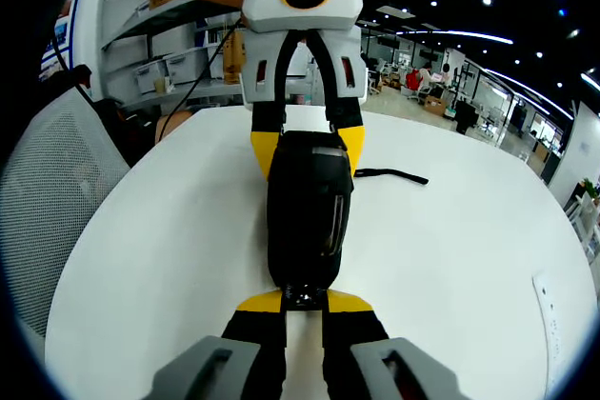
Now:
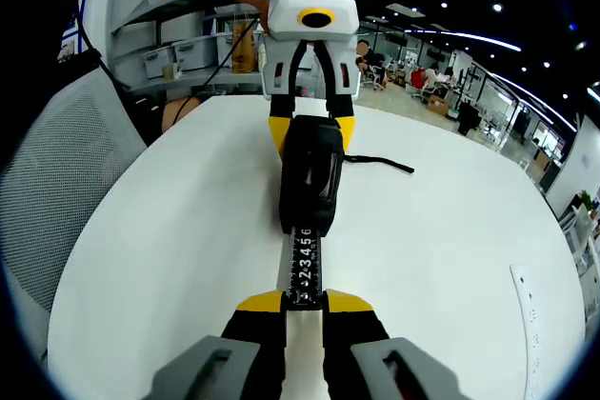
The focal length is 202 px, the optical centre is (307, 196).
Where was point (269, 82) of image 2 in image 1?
[249, 86]
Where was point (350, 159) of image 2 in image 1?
[357, 174]
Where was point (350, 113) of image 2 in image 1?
[359, 122]
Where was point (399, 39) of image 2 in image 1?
[391, 42]
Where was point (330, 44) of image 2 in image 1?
[327, 33]
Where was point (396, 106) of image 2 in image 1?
[393, 109]
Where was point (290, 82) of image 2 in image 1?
[276, 85]
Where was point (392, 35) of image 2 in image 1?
[384, 38]
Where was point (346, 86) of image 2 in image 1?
[350, 86]
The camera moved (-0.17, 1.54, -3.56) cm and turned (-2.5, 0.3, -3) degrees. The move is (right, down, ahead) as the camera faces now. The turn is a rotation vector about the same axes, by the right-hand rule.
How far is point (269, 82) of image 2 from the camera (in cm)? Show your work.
In image 1: (249, 86)
Lens distortion: too large to triangulate
Depth ≈ 16.7 cm
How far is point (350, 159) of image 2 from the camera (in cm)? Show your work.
In image 1: (357, 174)
Lens distortion: small
Corrected for the turn = (357, 174) rotated by (2.5, -0.3, 3) degrees = (357, 168)
Parallax in y = 168 - 159 = 9 px, too small to triangulate
Depth ≈ 26.6 cm
